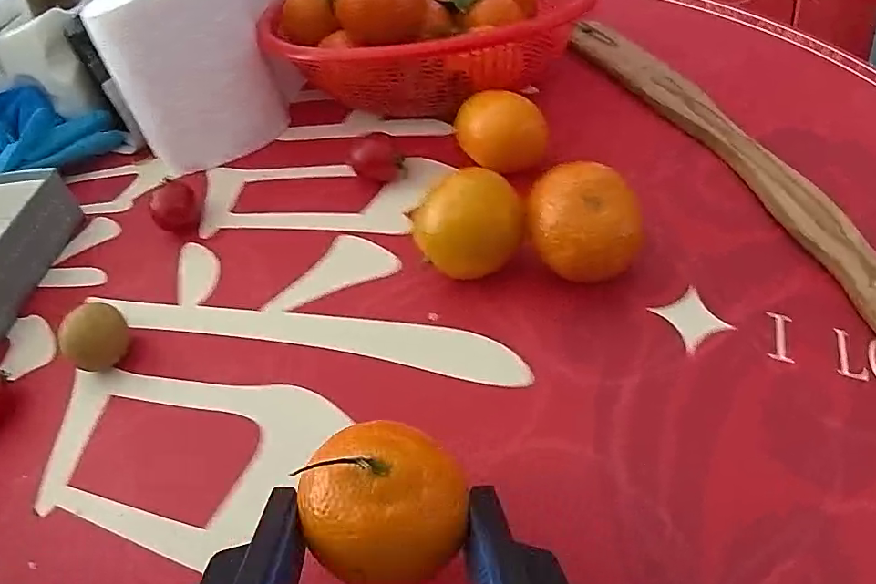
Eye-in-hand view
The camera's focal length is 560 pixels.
[request] Scanning sideways across the image, starting from which edge, left or right, would the paper towel roll turn up later?
[reply] right
[request] Counting items across the picture from one side, which side, right or left, should you count from for the paper towel roll to be counted before the orange located at (383, 506)?
[reply] left
